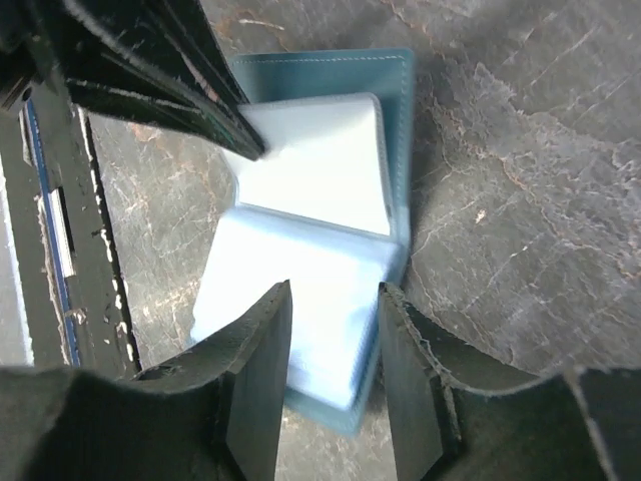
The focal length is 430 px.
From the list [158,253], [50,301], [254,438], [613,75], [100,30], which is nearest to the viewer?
[254,438]

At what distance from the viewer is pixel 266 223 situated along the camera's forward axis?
21.0cm

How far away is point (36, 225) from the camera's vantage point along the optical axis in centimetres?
34.4

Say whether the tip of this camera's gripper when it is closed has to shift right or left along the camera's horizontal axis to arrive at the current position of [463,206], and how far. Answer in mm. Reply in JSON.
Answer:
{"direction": "right", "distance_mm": 52}

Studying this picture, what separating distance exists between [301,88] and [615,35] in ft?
0.384

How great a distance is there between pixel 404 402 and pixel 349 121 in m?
0.108

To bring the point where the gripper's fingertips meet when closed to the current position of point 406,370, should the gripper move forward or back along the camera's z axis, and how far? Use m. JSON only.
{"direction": "back", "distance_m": 0.064}

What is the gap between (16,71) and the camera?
0.161 m

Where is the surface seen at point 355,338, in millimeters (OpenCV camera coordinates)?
(14, 39, 174)

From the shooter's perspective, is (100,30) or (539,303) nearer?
(100,30)

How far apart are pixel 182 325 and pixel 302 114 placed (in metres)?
0.149

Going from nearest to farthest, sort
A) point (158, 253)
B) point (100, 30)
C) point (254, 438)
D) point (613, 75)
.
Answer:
point (254, 438)
point (100, 30)
point (613, 75)
point (158, 253)

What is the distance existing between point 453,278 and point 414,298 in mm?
19

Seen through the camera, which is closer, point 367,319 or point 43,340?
point 367,319

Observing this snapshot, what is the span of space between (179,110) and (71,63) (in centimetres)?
4.1

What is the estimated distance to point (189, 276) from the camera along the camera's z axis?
10.01 inches

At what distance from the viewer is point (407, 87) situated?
0.538 feet

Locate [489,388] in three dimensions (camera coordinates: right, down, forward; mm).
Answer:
(25, 22, 62)

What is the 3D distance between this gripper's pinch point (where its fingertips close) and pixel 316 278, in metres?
0.040

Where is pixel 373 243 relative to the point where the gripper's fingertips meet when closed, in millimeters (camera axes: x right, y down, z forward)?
(18, -16, 33)

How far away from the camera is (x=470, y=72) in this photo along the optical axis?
171mm

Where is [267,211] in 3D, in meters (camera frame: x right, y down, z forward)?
(-0.026, -0.014, 0.215)

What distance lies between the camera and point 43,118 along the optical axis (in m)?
0.350

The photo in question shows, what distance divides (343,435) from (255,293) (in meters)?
0.076

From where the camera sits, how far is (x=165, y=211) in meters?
0.267

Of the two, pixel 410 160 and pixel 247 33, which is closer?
pixel 410 160

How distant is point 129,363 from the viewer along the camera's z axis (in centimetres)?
28.1
